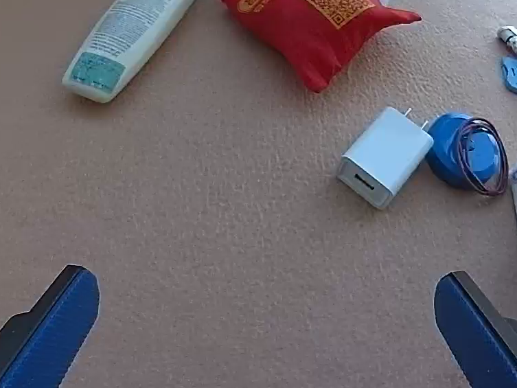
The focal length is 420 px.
(1) If you scanned the image starting at its left edge, which would you reach last, the white charger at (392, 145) or the blue round tape measure?
A) the blue round tape measure
B) the white charger
Solution: A) the blue round tape measure
(2) After rotating the image 180 degrees, is the blue round tape measure on the right or left of the white charger?
A) left
B) right
Solution: A) left
